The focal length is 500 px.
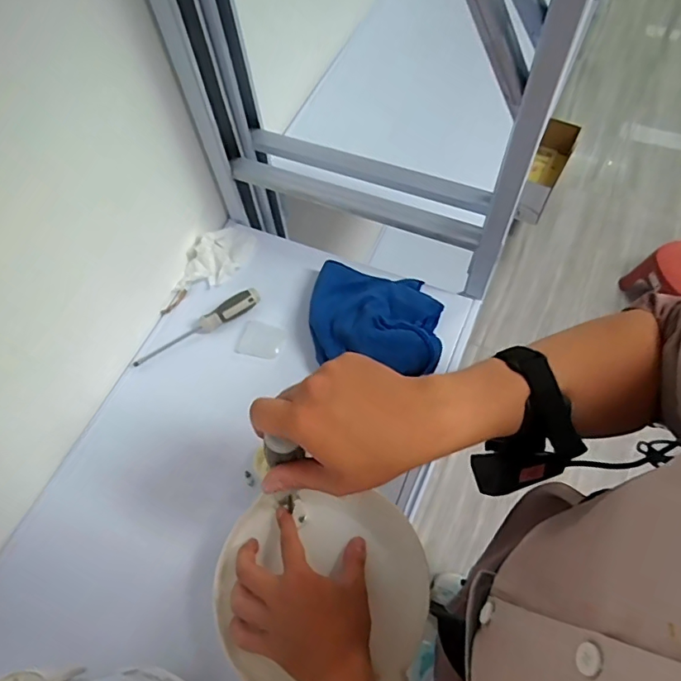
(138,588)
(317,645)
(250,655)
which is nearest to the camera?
(317,645)

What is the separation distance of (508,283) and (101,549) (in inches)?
60.51

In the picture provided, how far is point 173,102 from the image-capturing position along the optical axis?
0.61 m

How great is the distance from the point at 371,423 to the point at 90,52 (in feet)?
1.66

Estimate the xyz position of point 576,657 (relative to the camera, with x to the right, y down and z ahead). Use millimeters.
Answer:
(123, 166, 261)

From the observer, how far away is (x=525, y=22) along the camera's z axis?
1.435ft

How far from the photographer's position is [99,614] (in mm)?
540

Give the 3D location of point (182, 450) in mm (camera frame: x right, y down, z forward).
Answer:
(-198, 137, 626)

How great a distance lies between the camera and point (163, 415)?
25.54 inches

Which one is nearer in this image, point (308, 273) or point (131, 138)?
point (131, 138)

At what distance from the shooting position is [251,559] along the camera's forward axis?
481mm

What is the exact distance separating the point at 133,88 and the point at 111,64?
1.30 inches

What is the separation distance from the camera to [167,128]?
62.8cm

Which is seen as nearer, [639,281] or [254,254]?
[254,254]

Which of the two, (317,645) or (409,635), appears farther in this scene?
(409,635)

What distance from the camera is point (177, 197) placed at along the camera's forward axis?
2.288ft

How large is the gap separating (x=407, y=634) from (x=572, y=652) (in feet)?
0.79

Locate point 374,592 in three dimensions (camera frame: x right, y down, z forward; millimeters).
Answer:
(34, 253, 501)

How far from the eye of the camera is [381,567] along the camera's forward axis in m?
0.51

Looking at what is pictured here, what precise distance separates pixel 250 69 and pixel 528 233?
1.52 meters

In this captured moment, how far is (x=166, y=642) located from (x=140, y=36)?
0.64 meters

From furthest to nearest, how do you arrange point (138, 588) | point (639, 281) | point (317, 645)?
point (639, 281) > point (138, 588) > point (317, 645)

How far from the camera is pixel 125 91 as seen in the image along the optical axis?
1.876 ft
